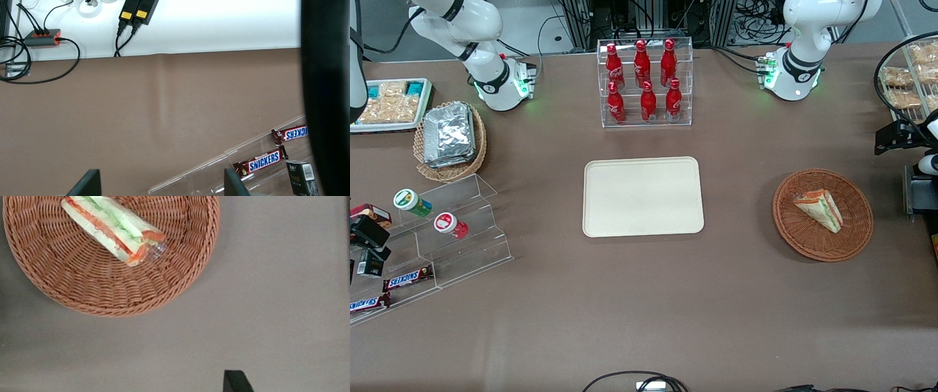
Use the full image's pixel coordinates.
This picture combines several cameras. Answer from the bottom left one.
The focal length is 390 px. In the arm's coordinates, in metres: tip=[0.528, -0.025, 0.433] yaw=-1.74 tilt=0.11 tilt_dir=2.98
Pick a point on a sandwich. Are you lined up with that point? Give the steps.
Sandwich: pixel (115, 222)
Where the gripper would land: (128, 220)
Gap right in the picture ≈ -0.017 m
Gap up in the picture ≈ -0.003 m
Picture right, in the arm's axes = (cos(yaw), sin(yaw)) = (cos(-1.74), sin(-1.74)) = (-0.168, -0.986)
Picture up, in the arm's axes = (-sin(yaw), cos(yaw)) = (0.986, -0.168)
Move = gap right × picture right + gap up × picture up = -0.017 × (-0.168, -0.986) + (-0.003) × (0.986, -0.168) = (0.000, 0.017) m
Goal = tip + move = (0.528, -0.025) + (0.000, 0.017) = (0.528, -0.008) m
Length of the move = √(0.000² + 0.017²) = 0.017 m
Lined up (within 0.02 m)? 0.017 < 0.02, so yes
